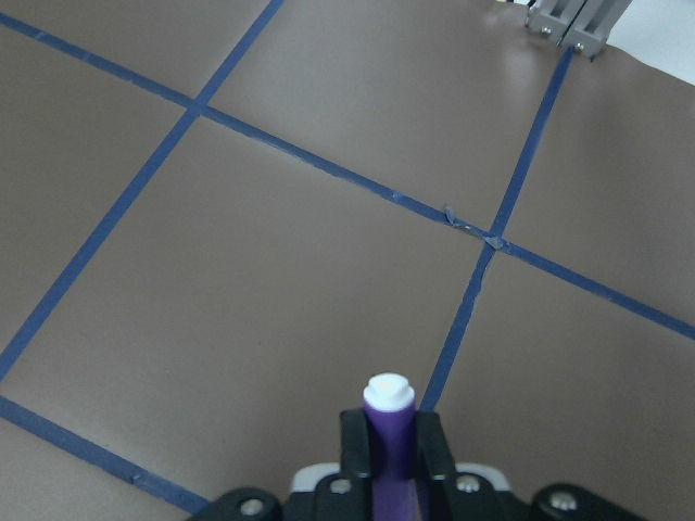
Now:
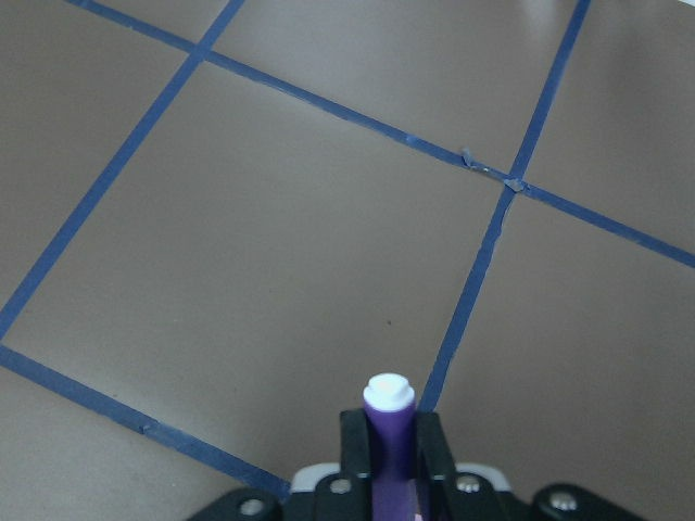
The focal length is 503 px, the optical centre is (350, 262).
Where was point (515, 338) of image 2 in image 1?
[492, 392]
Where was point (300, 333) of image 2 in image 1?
[287, 385]
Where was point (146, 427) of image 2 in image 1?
[135, 477]
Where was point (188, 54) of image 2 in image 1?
[185, 109]
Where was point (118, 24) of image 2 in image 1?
[119, 78]
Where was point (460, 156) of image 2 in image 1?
[444, 214]
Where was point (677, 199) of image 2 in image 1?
[647, 258]
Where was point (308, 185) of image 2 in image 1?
[299, 239]
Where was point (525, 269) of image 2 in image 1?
[502, 325]
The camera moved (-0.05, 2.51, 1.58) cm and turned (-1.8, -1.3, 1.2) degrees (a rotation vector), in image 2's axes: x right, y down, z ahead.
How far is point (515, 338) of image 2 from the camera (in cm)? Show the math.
Same point in image 1: (492, 392)
Lens distortion: small
Without the rotation = (492, 392) rotated by (1.8, 1.3, -1.2) degrees = (506, 373)
Parallax in y = 373 - 338 = 35 px
Pixels from centre = 373 - 262 = 111 px
Depth = (focal length × move down - pixels from centre × move ahead) / parallax = (503 × 2.51 - 111 × 1.58) / 35 = (1262.53 - 175.38) / 35 = 1087.15 / 35 = 31.1 cm
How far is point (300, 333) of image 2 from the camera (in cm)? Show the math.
Same point in image 1: (287, 385)
Lens distortion: small
Without the rotation = (287, 385) rotated by (1.8, 1.3, -1.2) degrees = (301, 369)
Parallax in y = 369 - 333 = 36 px
Pixels from centre = 369 - 262 = 107 px
Depth = (focal length × move down - pixels from centre × move ahead) / parallax = (503 × 2.51 - 107 × 1.58) / 36 = (1262.53 - 169.06) / 36 = 1093.47 / 36 = 30.4 cm
